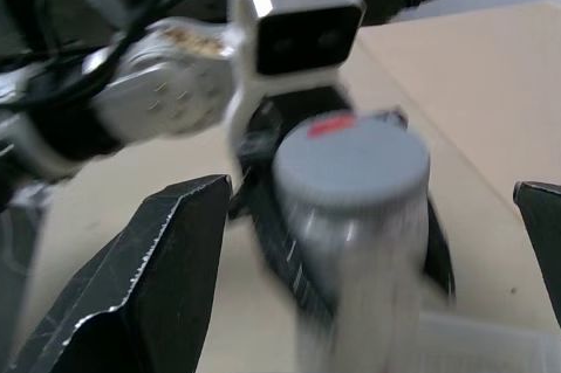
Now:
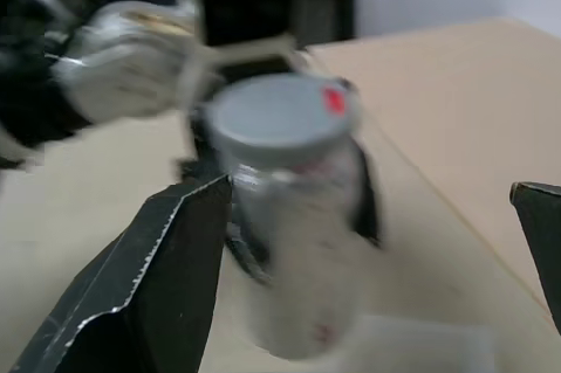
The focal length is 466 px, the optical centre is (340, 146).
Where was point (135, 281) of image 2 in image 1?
on the gripper
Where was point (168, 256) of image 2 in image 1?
on the gripper
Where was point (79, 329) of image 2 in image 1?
on the gripper
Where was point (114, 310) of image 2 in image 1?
on the gripper
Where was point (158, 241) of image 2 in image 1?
on the gripper
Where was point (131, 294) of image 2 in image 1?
on the gripper
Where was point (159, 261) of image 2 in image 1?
on the gripper
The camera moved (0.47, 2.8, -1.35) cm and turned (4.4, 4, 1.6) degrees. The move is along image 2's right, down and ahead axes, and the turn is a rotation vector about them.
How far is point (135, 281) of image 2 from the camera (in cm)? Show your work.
Match in image 1: it moves with the camera, so can't triangulate
Depth by eye ≈ 6.1 cm
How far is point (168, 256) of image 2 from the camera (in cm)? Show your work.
Match in image 1: it moves with the camera, so can't triangulate
Depth by eye ≈ 6.7 cm
